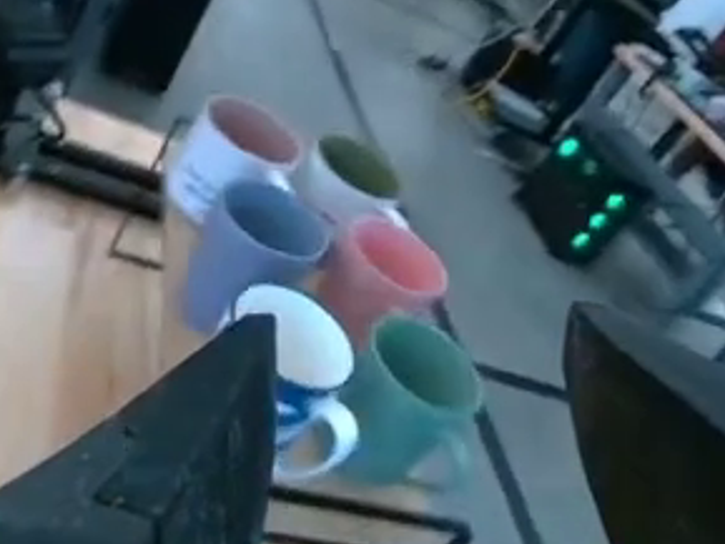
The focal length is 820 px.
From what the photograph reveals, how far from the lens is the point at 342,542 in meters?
0.530

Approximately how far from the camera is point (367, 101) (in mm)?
3787

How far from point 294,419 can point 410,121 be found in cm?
351.0

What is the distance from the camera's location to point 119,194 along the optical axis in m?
0.900

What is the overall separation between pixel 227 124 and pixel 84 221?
265 millimetres

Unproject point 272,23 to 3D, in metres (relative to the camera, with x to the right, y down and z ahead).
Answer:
(-0.437, -1.194, 3.833)

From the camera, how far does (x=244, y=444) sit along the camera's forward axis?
0.087m

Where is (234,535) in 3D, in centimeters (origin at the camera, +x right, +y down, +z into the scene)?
(-1.3, 2.7, 8.6)

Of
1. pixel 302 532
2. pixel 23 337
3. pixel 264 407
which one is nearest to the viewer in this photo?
pixel 264 407

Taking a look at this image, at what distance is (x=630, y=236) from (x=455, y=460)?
11.738 feet

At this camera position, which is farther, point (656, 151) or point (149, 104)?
point (656, 151)

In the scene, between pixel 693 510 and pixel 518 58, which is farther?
pixel 518 58

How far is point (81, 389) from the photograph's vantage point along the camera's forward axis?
69.2 cm

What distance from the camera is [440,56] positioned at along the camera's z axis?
15.405ft

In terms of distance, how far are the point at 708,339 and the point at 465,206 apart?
1.258 meters

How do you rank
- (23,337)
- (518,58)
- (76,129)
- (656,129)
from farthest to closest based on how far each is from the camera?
(518,58), (656,129), (76,129), (23,337)

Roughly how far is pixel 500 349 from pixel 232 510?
2.744m

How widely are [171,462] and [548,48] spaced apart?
4.382 m

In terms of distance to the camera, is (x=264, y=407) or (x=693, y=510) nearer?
(x=693, y=510)

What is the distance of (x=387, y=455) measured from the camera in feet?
1.781

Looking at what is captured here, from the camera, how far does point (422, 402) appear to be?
51.9cm

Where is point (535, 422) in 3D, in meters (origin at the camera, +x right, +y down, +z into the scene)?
(0.526, 0.457, 2.555)

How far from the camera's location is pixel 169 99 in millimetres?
2806
